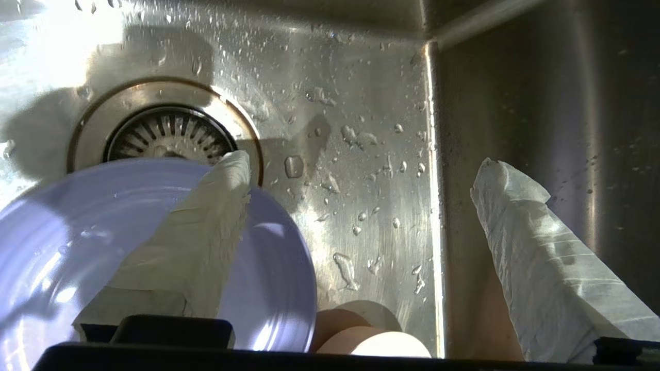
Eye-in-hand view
Q: Verify: the spot at column 79, row 229 has smaller depth from the camera than the plate at column 279, row 257. (yes/no)
A: yes
Q: Estimate depth: the spot at column 16, row 230. In centimetres, please.
A: 18.6 centimetres
Q: What's the depth of the drain strainer at column 170, row 136 in this frame? In centimetres, please.
A: 23.0 centimetres
Q: For this image, determine the depth of the spot at column 381, row 325. In centimetres, please.
A: 29.9 centimetres
